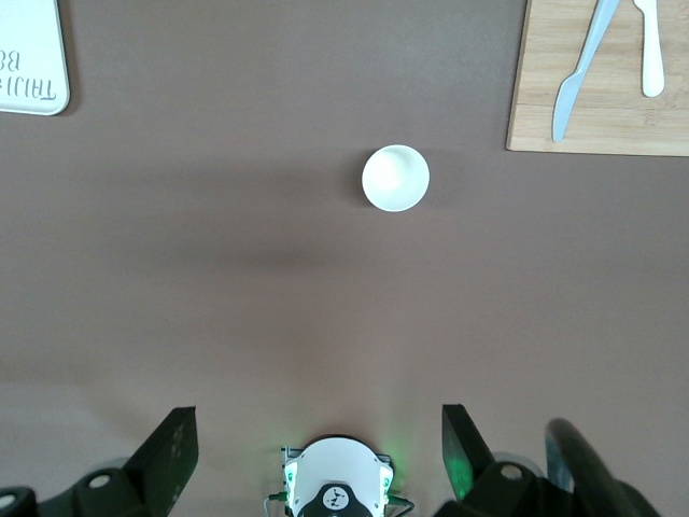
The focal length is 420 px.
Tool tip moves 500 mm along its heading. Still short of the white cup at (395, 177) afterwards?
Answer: Nope.
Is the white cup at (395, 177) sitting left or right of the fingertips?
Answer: Right.
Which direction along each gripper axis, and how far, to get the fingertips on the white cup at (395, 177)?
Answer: Right by 79 mm, up by 124 mm, forward by 403 mm.
